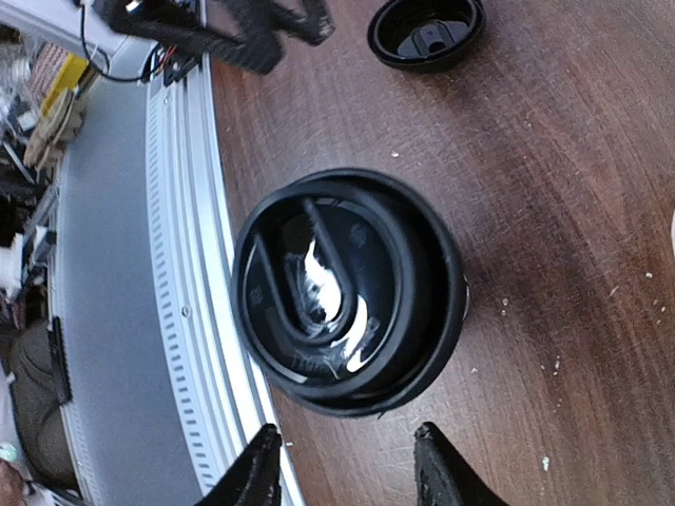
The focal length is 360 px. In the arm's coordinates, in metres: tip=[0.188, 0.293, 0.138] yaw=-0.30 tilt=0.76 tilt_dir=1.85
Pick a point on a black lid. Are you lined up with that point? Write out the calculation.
Black lid: pixel (420, 36)
Spot straight below the gripper: (446, 376)
Offset right in the picture ≈ 0.008 m (measured parallel to the ground, though from here the point appears left of the landing spot)
Offset up in the picture ≈ 0.241 m
Picture right, in the arm's axes = (cos(yaw), sin(yaw)) = (cos(-0.30), sin(-0.30)) = (0.955, -0.296)
Picture up, in the arm's axes = (-sin(yaw), cos(yaw)) = (0.296, 0.955)
Move = offset right * picture right + offset up * picture up = 0.008 * (0.955, -0.296) + 0.241 * (0.296, 0.955) = (0.079, 0.228) m
New position = tip + move = (0.188, 0.293) + (0.079, 0.228) = (0.267, 0.521) m
Distance to move = sqrt(0.079^2 + 0.228^2) = 0.241 m
Lined up (within 0.02 m)? 0.241 >= 0.02, so no
